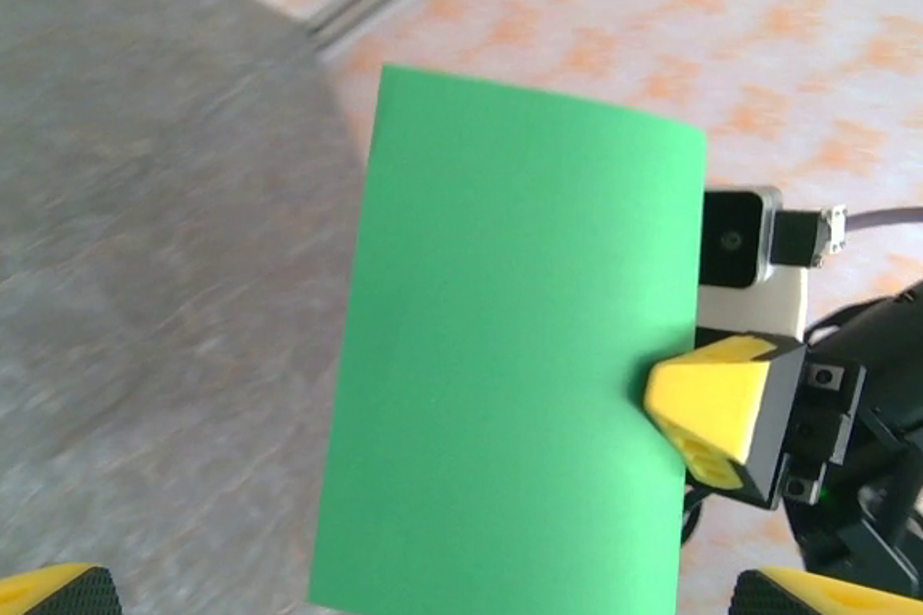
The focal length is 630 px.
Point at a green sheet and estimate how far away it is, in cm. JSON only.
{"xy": [503, 488], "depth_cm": 20.2}
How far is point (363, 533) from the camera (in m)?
0.21
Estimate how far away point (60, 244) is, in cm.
37.9
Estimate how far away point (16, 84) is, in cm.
39.2
